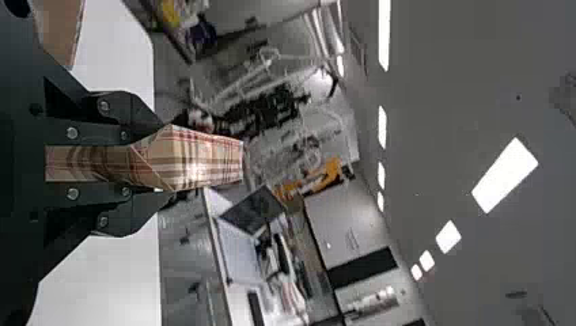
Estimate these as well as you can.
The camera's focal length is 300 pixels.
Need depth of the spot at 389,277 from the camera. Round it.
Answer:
9.24 m
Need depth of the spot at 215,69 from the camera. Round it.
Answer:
5.08 m
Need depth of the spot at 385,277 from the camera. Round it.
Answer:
9.26 m
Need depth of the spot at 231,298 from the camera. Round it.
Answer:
1.00 m
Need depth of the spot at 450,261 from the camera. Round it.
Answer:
5.14 m
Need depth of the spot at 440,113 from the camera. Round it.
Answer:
3.44 m
